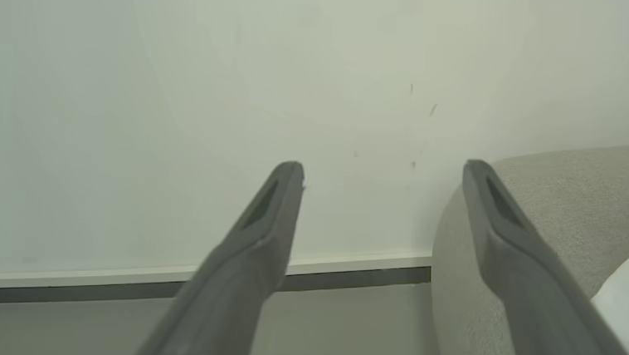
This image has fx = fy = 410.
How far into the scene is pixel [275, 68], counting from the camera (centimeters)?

That's 57.6 cm.

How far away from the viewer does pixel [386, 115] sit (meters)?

0.585 m or so.

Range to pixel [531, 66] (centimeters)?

Its depth is about 51.4 cm.

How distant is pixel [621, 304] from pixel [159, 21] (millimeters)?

That's roughly 594 mm.

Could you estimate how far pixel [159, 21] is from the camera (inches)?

Around 22.4 in.

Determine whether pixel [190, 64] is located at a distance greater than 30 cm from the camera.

Yes.

